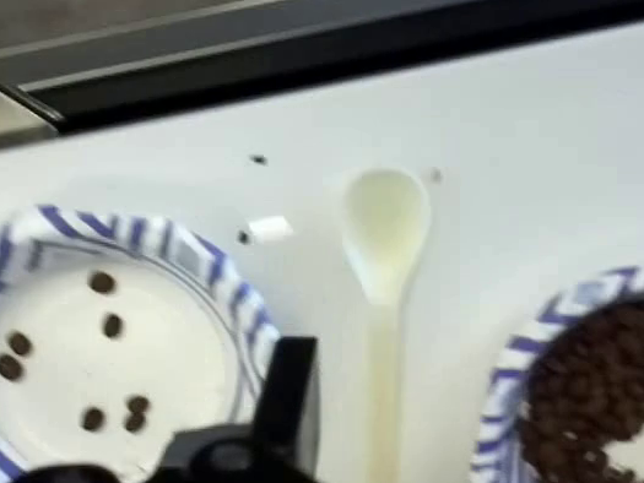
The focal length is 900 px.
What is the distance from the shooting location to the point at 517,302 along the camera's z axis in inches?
14.33

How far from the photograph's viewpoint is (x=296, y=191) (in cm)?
36.0

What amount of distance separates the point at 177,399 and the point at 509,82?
183 millimetres

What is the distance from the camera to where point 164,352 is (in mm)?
365

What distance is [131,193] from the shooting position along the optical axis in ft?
1.188

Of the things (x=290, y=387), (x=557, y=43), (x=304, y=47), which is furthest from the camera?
(x=304, y=47)

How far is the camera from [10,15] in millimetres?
1192

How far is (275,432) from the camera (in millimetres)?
125

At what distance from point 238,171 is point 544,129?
12.2cm

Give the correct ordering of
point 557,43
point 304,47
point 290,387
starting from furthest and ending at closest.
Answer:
point 304,47 > point 557,43 > point 290,387

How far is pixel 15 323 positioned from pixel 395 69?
0.195 m

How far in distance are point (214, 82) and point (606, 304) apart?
0.193m

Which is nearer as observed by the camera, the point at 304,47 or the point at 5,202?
the point at 5,202

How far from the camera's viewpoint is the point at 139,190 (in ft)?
1.187

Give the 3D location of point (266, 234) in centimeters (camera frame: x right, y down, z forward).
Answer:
(-2.2, -0.3, 36.2)

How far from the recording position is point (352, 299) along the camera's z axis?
365 millimetres

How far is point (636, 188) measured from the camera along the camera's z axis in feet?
1.166

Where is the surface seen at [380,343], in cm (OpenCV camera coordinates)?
(2.4, 4.2, 36.4)

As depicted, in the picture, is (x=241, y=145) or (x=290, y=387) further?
(x=241, y=145)

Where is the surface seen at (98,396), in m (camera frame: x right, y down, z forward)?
(-0.090, 0.063, 0.370)

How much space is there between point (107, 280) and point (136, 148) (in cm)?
5.3

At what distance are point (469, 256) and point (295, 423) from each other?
0.244 meters

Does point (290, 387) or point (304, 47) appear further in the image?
point (304, 47)
